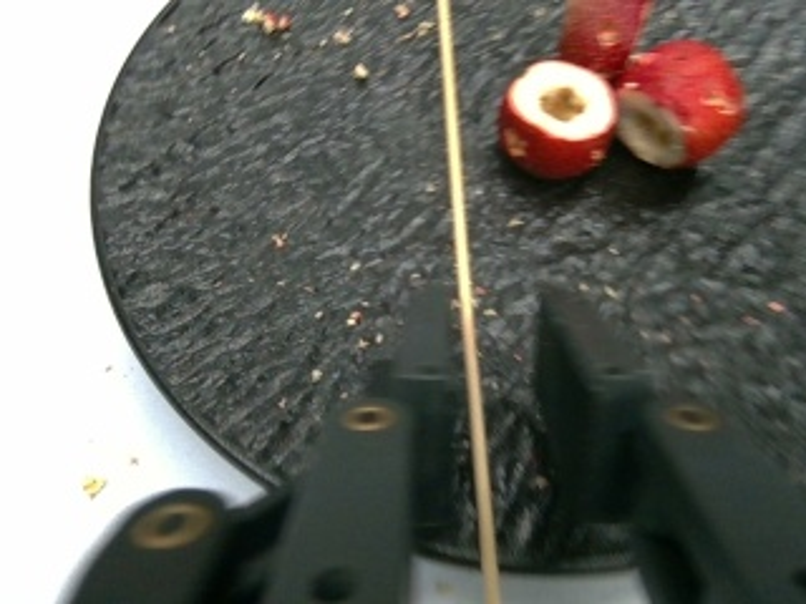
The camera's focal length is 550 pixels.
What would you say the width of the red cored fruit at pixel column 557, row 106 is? 3 cm.
